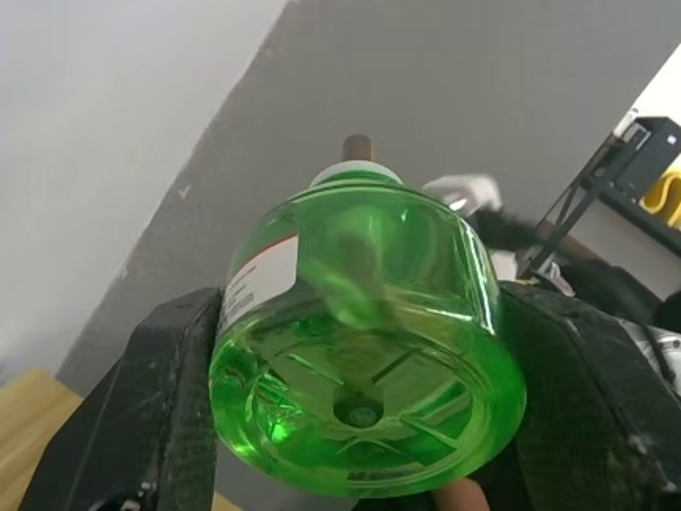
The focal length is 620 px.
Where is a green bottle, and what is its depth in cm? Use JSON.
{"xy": [365, 378], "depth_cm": 8.4}
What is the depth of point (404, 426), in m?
0.090
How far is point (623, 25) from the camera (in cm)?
63.6
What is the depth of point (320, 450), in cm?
9.4
